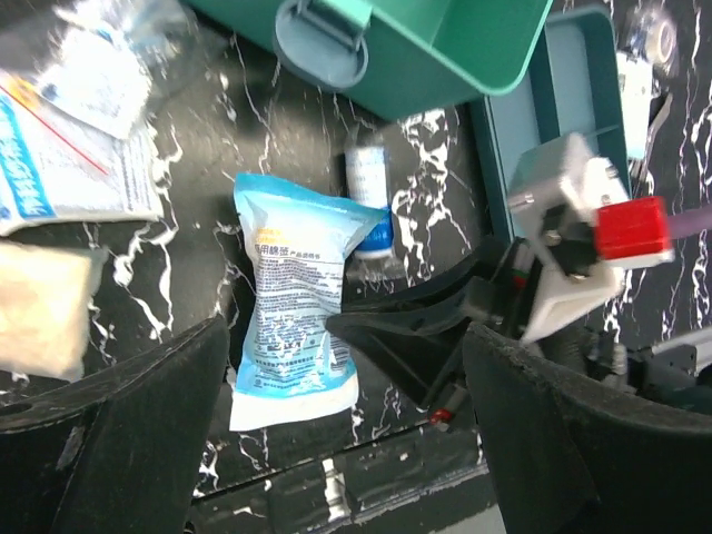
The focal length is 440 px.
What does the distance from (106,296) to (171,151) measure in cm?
10.7

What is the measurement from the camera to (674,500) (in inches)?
2.21

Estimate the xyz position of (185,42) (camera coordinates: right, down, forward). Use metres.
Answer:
(-0.105, -0.146, 0.278)

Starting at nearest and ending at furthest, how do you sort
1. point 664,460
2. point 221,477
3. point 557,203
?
point 664,460
point 557,203
point 221,477

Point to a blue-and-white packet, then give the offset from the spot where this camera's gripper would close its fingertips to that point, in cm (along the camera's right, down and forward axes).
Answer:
[295, 302], offset (-3.0, 0.1, 11.6)

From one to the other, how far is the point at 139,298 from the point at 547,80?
1.242 ft

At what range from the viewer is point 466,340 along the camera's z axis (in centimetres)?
14.3

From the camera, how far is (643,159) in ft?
1.52

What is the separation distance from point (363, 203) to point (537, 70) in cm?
21.2

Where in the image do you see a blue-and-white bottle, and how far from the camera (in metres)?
(367, 189), 0.322 metres

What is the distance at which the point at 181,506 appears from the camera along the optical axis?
0.360 ft

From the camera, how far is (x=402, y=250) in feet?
1.22

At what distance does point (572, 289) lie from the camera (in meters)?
0.16

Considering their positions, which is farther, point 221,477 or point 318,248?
point 221,477

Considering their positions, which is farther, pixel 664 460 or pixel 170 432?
pixel 170 432

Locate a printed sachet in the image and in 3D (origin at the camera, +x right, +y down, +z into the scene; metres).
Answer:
(67,167), at (-0.164, -0.060, 0.253)

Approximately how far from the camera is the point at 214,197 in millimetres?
309

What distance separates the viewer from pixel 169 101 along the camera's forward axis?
0.29m

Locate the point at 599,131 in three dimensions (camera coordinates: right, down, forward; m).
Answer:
(0.244, -0.134, 0.419)

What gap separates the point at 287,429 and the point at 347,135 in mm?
242
